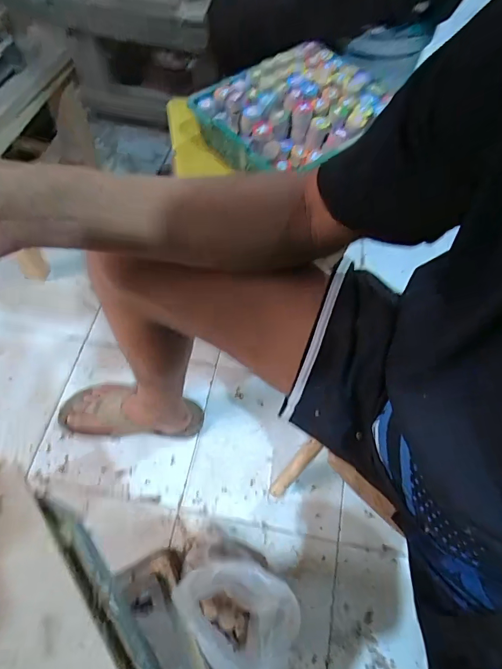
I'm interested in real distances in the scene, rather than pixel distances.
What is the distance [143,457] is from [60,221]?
0.608 metres

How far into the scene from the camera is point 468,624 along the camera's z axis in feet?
1.152

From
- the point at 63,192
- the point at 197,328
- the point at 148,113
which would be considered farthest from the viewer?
the point at 148,113

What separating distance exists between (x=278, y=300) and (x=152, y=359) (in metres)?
0.238

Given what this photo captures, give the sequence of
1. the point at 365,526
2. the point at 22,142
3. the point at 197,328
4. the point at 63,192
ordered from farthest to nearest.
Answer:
the point at 22,142, the point at 365,526, the point at 197,328, the point at 63,192

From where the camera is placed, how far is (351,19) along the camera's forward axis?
1.051m

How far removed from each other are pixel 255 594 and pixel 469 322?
1.734 ft

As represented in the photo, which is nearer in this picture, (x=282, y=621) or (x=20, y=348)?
(x=282, y=621)

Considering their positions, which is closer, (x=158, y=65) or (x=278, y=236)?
(x=278, y=236)

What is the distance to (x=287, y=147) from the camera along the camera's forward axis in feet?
2.163

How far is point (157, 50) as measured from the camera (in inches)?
47.84

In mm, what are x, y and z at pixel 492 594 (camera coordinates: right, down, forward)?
(194, 209, 326)

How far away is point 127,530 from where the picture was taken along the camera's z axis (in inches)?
28.75

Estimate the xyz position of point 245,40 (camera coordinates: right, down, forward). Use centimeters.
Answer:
(-1.3, -70.4, 99.6)

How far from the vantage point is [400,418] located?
356 mm

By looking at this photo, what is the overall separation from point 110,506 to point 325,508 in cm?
40.0

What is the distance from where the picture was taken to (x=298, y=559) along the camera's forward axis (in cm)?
72.2

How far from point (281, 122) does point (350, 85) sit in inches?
5.33

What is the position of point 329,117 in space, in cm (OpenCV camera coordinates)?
(12.3, -34.0, 65.1)

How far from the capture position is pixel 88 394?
2.734ft

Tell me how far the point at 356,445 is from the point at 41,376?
2.459ft

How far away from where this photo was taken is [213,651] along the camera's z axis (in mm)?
558

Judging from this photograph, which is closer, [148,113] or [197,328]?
[197,328]
